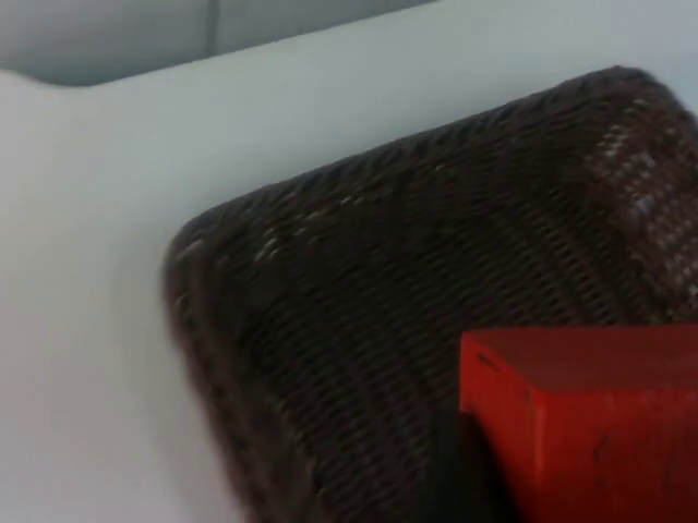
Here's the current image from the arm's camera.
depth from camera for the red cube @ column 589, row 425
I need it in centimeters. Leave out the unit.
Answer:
8.2
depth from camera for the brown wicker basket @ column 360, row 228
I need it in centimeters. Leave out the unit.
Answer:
32.8
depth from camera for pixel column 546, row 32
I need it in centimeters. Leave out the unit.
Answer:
45.4
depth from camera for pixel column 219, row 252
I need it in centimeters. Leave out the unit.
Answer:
28.3
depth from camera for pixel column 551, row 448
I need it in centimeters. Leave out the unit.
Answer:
8.2
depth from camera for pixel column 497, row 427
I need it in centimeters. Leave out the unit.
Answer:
9.9
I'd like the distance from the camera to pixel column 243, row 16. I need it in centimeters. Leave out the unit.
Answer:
41.3
